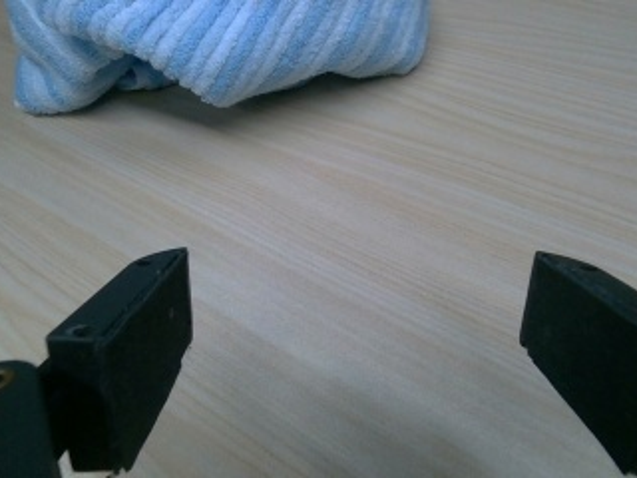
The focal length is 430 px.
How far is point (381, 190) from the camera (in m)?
0.184
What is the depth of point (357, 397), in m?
0.130
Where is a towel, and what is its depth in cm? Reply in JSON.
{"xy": [239, 48], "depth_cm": 18.0}
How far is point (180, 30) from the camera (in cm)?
17.7
